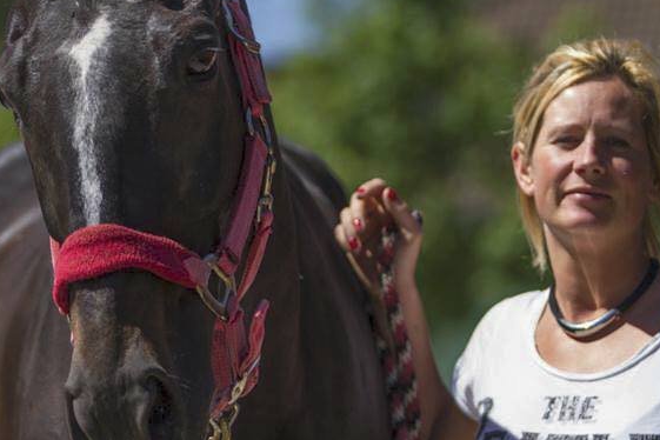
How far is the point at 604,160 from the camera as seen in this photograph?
2.69 metres

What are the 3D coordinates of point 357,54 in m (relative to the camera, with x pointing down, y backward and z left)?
(-1.47, -12.26, -0.24)

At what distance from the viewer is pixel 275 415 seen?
105 inches

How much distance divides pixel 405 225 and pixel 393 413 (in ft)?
1.41

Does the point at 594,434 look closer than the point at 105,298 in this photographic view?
No

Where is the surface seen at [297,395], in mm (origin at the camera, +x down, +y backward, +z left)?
(345, -2726, 65)

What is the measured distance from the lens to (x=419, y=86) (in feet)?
40.4

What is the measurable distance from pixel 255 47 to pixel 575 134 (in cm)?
67

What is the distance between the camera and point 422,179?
12539mm

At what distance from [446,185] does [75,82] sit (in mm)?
10817

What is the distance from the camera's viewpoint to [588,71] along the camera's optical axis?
2.76 m

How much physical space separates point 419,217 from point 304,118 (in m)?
9.44

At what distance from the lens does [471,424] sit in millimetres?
3024

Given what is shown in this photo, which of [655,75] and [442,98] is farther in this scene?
[442,98]

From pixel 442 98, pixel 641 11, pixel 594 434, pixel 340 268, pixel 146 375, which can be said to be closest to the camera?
pixel 146 375

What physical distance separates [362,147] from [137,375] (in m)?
10.3

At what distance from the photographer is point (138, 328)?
2095mm

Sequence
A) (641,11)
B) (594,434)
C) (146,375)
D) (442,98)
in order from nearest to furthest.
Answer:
(146,375) < (594,434) < (442,98) < (641,11)

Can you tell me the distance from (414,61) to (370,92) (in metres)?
0.47

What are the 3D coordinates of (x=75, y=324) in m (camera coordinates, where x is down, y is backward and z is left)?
(0.16, -2.11, 0.39)

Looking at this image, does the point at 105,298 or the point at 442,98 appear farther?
the point at 442,98

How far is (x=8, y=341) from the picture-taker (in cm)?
344

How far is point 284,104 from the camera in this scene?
13496 millimetres
